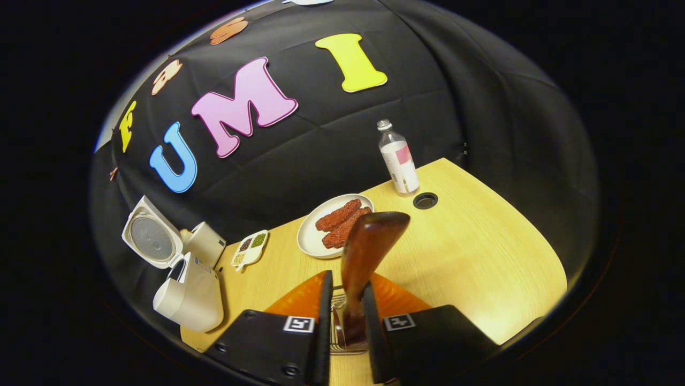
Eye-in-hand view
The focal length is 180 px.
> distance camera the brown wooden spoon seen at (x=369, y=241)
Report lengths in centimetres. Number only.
8.0
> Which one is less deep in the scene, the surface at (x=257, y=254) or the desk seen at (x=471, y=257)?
desk seen at (x=471, y=257)
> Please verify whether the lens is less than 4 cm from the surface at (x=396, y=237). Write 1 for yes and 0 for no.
0
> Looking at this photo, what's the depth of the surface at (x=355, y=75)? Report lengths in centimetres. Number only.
41.3
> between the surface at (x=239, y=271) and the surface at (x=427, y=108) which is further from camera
surface at (x=427, y=108)
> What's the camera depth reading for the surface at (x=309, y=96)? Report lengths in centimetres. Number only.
43.8
